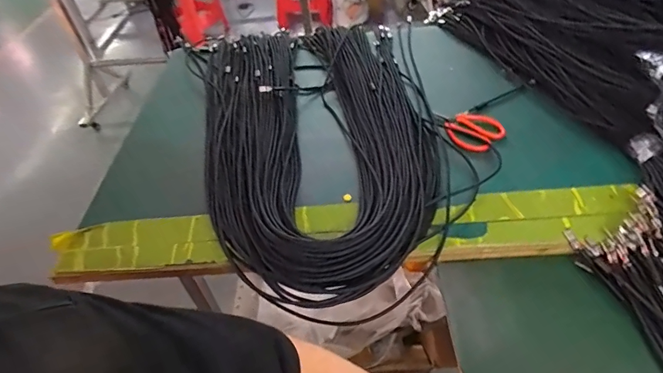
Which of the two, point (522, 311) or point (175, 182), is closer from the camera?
point (522, 311)

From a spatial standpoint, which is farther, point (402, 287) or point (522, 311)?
point (402, 287)

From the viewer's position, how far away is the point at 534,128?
2.138 feet

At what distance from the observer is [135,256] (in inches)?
20.31

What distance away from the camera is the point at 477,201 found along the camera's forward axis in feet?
1.71

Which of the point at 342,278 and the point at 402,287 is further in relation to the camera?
the point at 402,287

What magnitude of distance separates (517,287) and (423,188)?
0.498 ft

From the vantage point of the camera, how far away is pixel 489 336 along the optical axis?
1.427ft

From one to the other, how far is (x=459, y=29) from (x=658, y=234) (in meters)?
0.56

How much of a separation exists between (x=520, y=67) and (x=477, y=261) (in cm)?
42.2

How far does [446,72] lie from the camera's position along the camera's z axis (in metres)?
0.82

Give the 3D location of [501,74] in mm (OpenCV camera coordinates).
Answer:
(299, -198, 739)

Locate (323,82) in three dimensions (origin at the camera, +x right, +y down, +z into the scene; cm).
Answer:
(-1.4, -18.9, 76.4)

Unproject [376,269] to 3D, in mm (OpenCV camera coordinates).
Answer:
(47, 86, 436)

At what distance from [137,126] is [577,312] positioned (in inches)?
27.88

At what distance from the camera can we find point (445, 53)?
84.2 centimetres

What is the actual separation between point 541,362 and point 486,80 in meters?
0.54

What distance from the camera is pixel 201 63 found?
34.30 inches

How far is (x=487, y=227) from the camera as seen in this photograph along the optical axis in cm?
49.7

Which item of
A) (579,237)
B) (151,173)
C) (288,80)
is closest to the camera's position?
(579,237)

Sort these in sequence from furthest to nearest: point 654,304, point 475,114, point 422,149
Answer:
point 475,114 → point 422,149 → point 654,304

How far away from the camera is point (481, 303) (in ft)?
1.48

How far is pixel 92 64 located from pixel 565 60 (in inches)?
102.45
